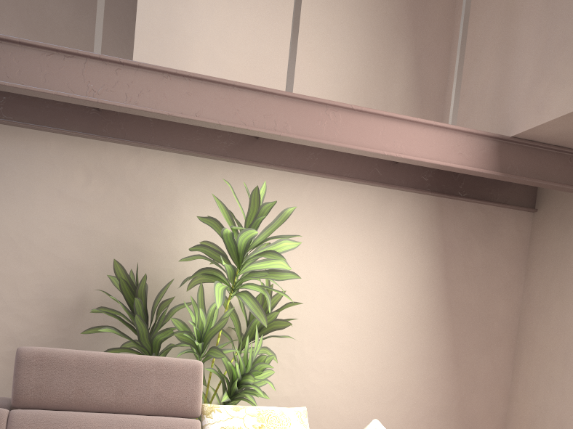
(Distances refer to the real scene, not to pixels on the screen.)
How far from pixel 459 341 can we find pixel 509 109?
1.45 m

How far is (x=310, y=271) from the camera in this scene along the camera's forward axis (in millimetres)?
4006

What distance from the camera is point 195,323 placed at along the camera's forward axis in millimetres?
3107

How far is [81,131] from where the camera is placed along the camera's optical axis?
376 centimetres

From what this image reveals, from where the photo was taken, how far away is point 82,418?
2658 millimetres

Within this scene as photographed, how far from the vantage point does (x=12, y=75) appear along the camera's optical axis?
3045 mm

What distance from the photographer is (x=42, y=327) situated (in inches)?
141

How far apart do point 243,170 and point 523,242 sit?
190 centimetres

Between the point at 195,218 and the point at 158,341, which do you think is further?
the point at 195,218

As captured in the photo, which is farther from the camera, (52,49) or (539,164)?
(539,164)

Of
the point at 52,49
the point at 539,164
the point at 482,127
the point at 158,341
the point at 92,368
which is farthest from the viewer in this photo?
the point at 482,127

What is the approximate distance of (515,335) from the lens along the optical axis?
431 centimetres

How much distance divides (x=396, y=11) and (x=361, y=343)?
2.05m

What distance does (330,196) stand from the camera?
4.09 m

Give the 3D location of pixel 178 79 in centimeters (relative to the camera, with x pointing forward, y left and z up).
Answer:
(322, 49, 59)

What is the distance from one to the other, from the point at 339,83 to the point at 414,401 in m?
2.02

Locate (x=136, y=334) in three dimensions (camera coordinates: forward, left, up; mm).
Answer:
(3382, 779, -615)

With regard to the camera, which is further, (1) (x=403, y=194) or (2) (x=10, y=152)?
(1) (x=403, y=194)

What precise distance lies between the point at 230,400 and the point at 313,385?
0.77 m

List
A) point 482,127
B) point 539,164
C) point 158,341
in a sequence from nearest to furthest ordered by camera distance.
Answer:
point 158,341, point 539,164, point 482,127

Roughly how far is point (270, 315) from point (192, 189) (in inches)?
35.4

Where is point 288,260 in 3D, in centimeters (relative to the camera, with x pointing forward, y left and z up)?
(398, -1, -28)

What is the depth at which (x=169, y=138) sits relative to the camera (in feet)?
12.7
